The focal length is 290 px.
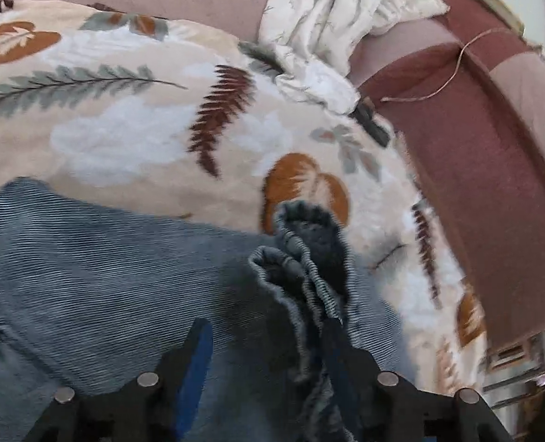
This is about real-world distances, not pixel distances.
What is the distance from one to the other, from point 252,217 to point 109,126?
0.459 feet

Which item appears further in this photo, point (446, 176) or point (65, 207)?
point (446, 176)

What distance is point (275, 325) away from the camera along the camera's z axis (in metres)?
0.159

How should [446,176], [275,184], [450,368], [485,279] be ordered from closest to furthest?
1. [275,184]
2. [450,368]
3. [485,279]
4. [446,176]

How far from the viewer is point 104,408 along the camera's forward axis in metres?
0.056

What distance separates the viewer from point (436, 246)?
46.4cm

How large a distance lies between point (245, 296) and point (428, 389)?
28.3cm

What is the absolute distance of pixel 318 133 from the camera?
1.312ft

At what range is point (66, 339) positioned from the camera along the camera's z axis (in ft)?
0.292

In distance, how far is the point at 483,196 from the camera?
21.19 inches

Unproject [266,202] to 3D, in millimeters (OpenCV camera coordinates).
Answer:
(-5, -16, 256)

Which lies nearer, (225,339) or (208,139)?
(225,339)

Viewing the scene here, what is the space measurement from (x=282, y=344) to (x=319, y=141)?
0.993ft

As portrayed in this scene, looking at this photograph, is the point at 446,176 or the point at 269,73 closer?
the point at 269,73

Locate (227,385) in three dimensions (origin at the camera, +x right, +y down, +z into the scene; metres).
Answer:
(-0.023, 0.082, 0.125)

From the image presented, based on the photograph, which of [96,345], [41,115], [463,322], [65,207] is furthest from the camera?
[463,322]

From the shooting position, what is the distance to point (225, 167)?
246mm

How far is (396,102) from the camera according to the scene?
2.263 feet

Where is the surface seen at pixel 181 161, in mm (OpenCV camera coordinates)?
(-72, -49, 218)

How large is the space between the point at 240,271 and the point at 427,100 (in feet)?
2.394

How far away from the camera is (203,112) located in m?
0.266

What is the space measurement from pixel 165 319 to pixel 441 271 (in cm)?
45.8

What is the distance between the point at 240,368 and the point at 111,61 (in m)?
0.300
